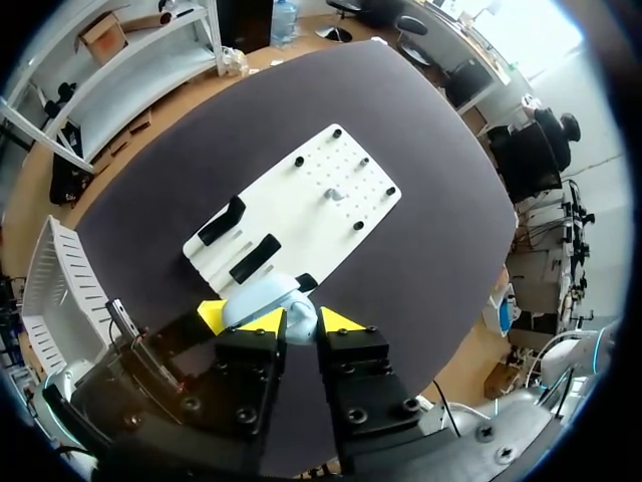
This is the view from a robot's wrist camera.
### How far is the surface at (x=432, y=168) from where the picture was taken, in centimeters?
34.3 cm.

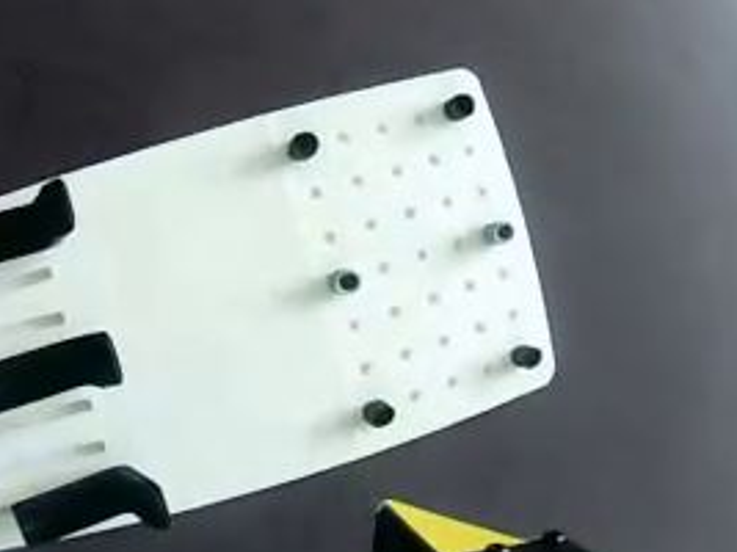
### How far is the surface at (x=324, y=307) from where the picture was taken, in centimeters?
25.5 cm.

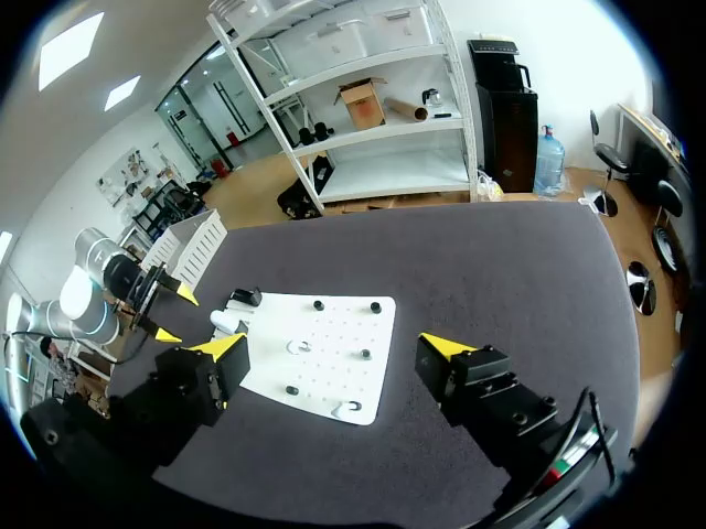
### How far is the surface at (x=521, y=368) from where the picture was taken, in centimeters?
17.0 cm.

